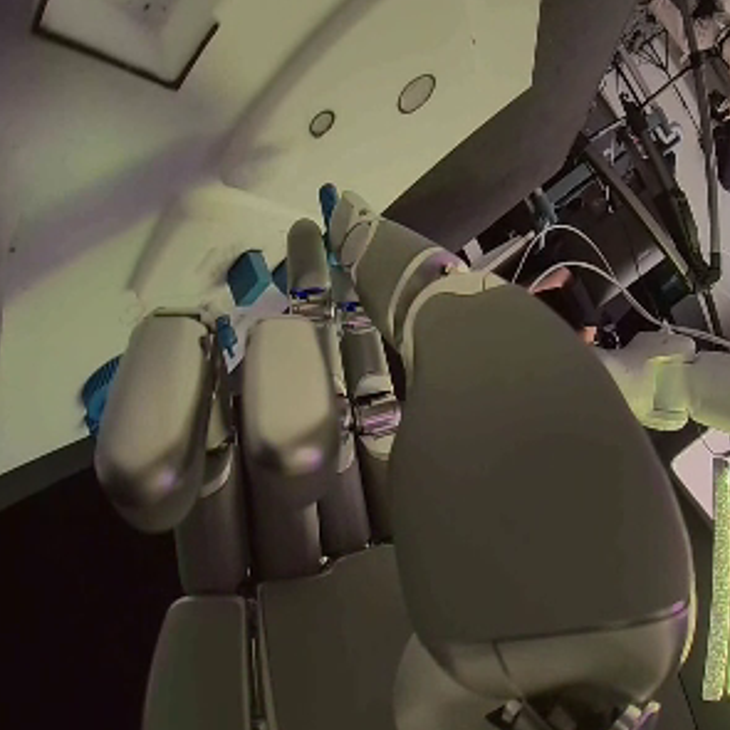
The estimated depth of the spot at pixel (144, 285) from the camera is 14 cm.
Of the spot at pixel (491, 115) and the spot at pixel (226, 110), the one nearer the lens is the spot at pixel (226, 110).
The spot at pixel (374, 137) is at a depth of 16 cm.
Between the spot at pixel (454, 214) and the spot at pixel (280, 201), the object deeper in the scene is the spot at pixel (454, 214).
distance from the spot at pixel (144, 285) to the spot at pixel (374, 137) is roughly 13 cm
The depth of the spot at pixel (186, 105) is 9 cm.
A string stretched from the spot at pixel (491, 115) to the spot at pixel (226, 110) would measure 20 cm.
